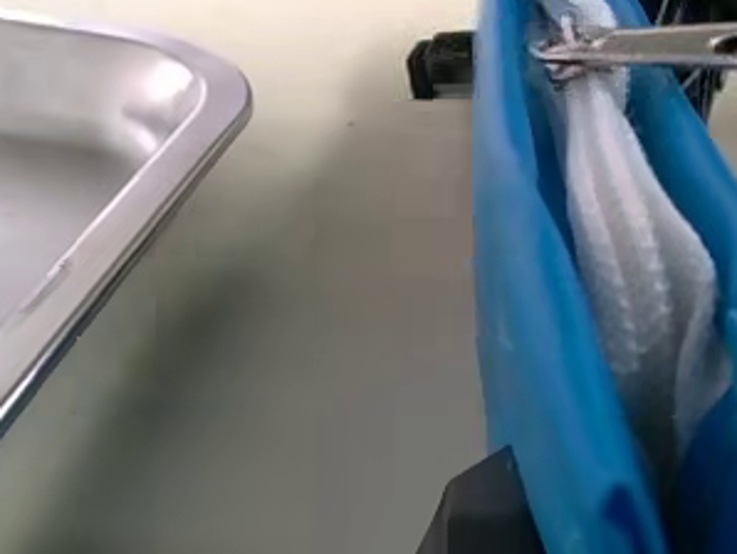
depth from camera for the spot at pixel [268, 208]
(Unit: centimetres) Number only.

25.1

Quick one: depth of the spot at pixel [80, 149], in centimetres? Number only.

27.6

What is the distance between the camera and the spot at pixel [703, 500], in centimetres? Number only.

6.4

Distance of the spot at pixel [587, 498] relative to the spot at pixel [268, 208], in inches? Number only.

7.7

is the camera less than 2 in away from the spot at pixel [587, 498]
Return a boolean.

false

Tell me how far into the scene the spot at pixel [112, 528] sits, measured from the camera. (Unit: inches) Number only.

6.2

